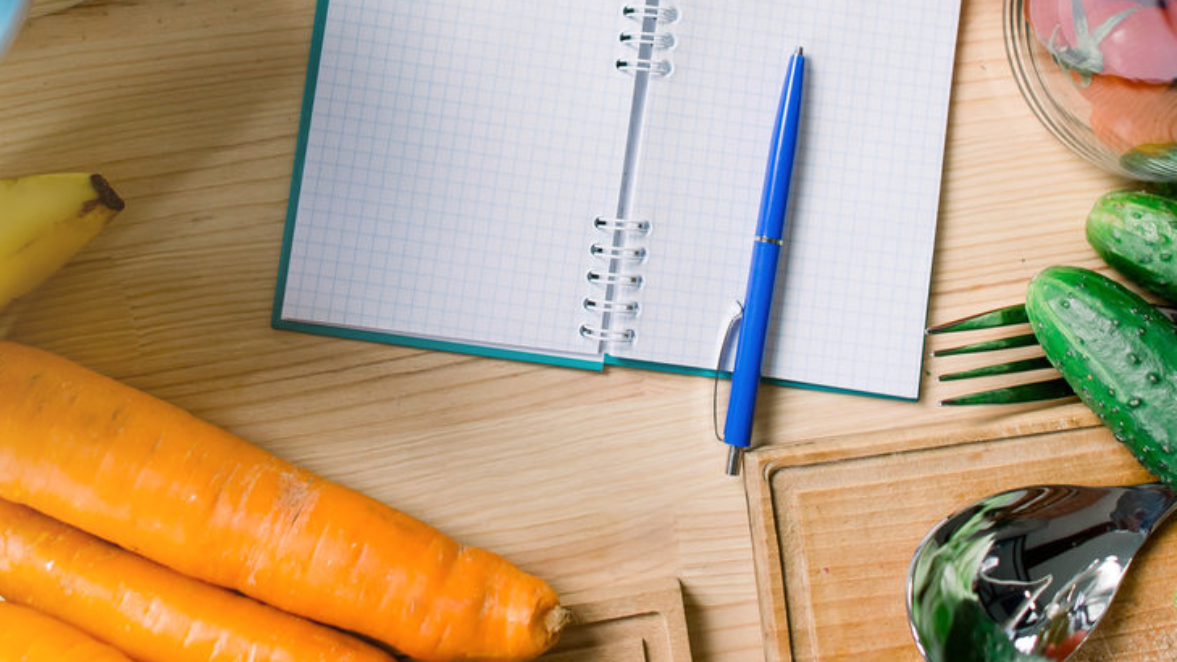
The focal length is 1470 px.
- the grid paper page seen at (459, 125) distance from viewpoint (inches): 19.3
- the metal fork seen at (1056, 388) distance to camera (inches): 19.7
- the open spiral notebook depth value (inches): 19.4
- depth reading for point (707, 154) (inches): 19.6
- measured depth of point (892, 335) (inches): 19.6
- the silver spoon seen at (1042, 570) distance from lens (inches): 18.7
